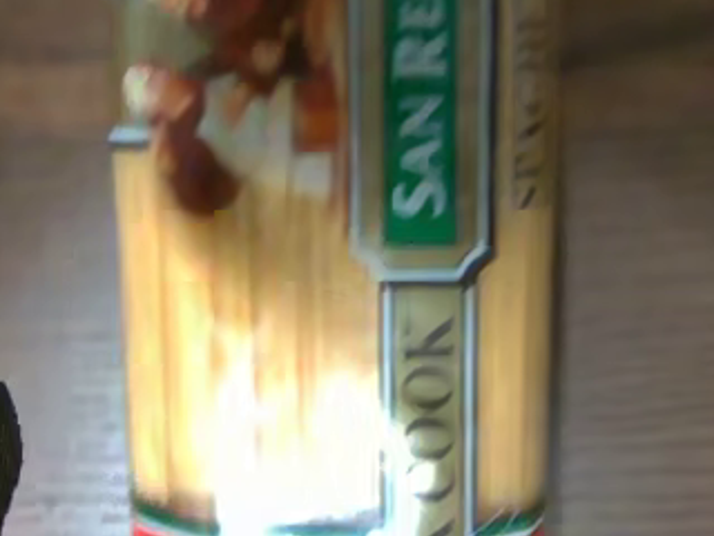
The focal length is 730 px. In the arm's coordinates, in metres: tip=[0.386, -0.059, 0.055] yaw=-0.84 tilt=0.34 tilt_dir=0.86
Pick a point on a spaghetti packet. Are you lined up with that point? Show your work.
Spaghetti packet: at (309, 228)
Spot straight below the gripper: (431, 351)
Error right in the picture ≈ -0.022 m
Error up in the picture ≈ 0.023 m
Picture right, in the arm's axes = (cos(yaw), sin(yaw)) = (cos(-0.84), sin(-0.84)) = (0.667, -0.745)
Picture up, in the arm's axes = (-sin(yaw), cos(yaw)) = (0.745, 0.667)
Move = error right × picture right + error up × picture up = -0.022 × (0.667, -0.745) + 0.023 × (0.745, 0.667) = (0.002, 0.032) m
Target = tip + move = (0.386, -0.059) + (0.002, 0.032) = (0.388, -0.027) m
Length of the move = √(0.002² + 0.032²) = 0.032 m
Lined up (within 0.02 m)? 0.032 ≥ 0.02, so no
